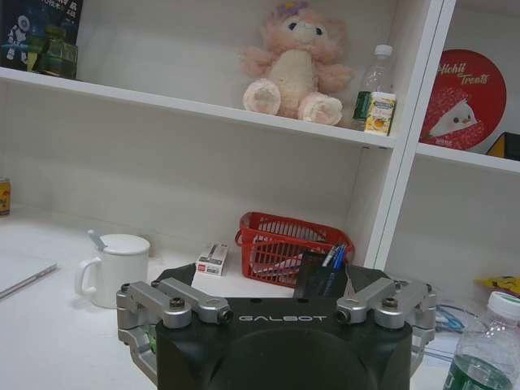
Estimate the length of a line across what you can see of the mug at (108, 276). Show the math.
True span ≈ 12.0 cm
Edges: (91, 298), (140, 237)
Span in the image = √((140 − 91)² + (298 − 237)²) = 78 px
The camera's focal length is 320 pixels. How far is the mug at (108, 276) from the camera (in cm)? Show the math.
Depth = focal length × true span ÷ span in the image = 320 × 12.0 ÷ 78 = 49.2 cm
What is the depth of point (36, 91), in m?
0.851
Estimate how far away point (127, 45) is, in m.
0.806
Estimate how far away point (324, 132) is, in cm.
55.9
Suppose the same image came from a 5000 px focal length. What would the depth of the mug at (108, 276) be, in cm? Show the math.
Depth = focal length × true span ÷ span in the image = 5000 × 12.0 ÷ 78 = 769.2 cm
